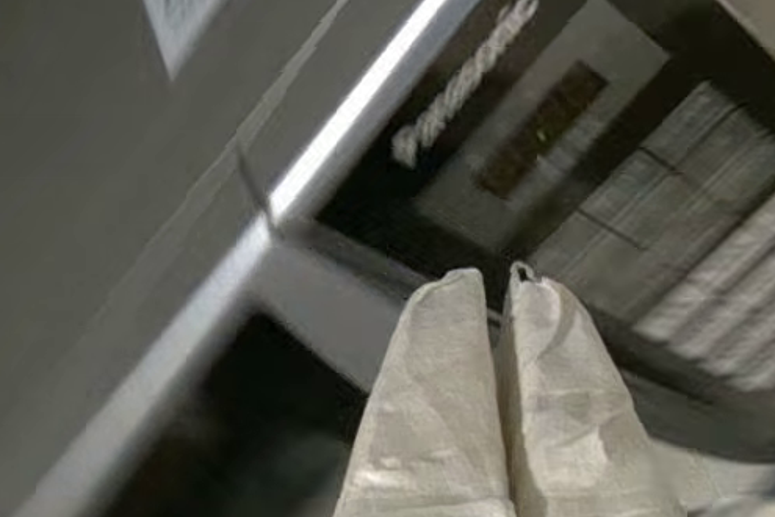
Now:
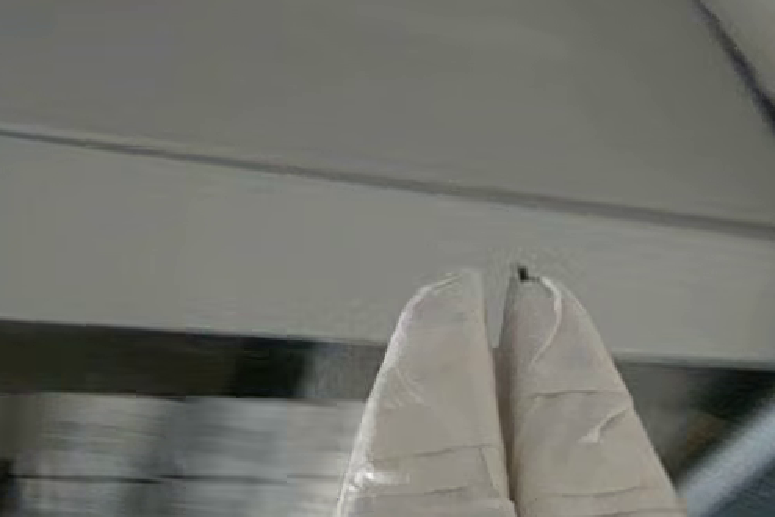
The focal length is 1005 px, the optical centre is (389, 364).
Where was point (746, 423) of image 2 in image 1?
out of view
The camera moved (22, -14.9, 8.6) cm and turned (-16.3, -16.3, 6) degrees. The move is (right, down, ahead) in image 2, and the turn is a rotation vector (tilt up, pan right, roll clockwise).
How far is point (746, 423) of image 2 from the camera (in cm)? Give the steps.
Same point in image 1: out of view, so can't triangulate
Estimated depth ≈ 17.3 cm
